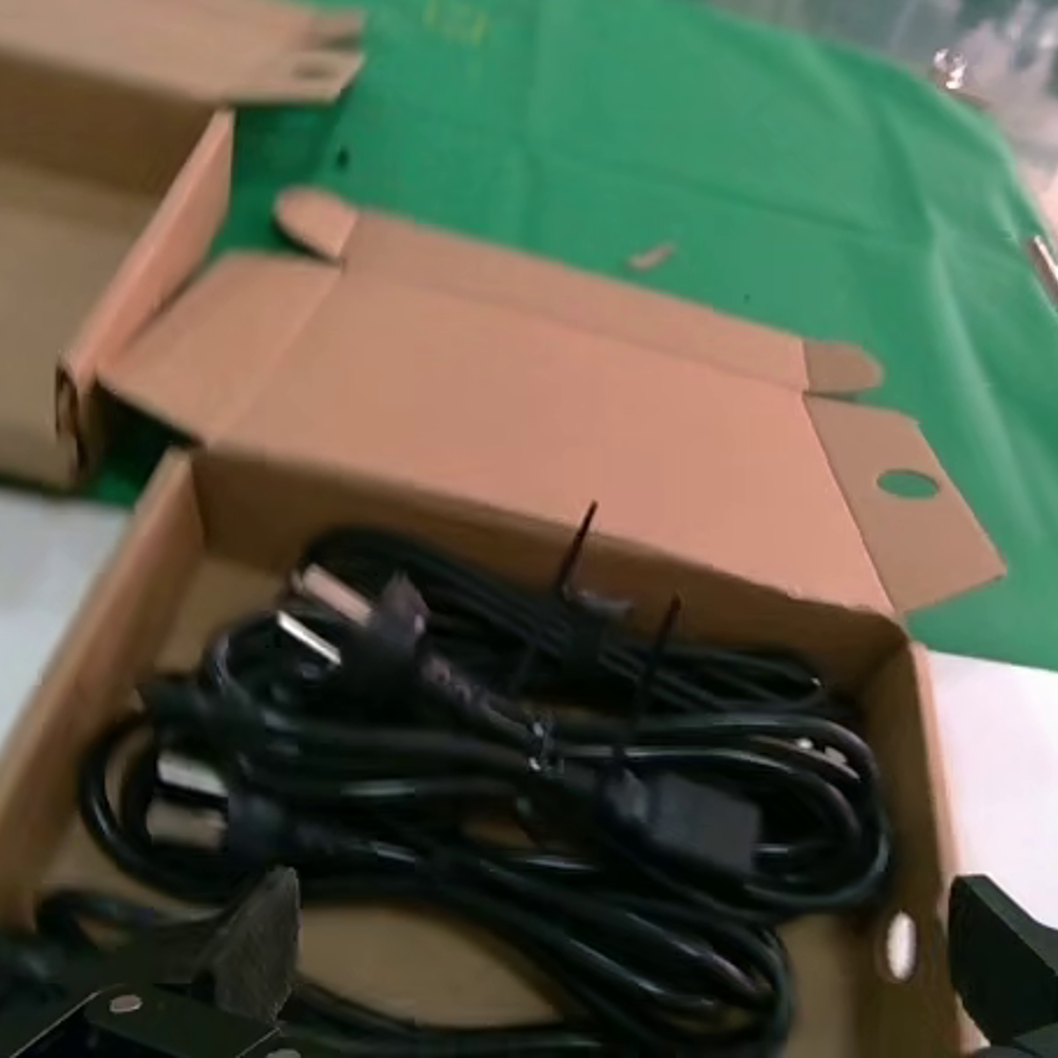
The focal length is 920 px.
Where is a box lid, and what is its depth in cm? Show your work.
Position in the image: (432, 360)
Edge pixels: (183, 297), (961, 498)
Span in pixels = √((961 − 183)² + (498 − 297)²) = 804 px
Actual span ≈ 32.4 cm
Depth = focal length × actual span / span in pixels = 920 × 32.4 / 804 = 37.1 cm
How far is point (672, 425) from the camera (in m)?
0.382
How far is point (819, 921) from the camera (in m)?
0.286
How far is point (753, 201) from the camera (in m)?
0.572
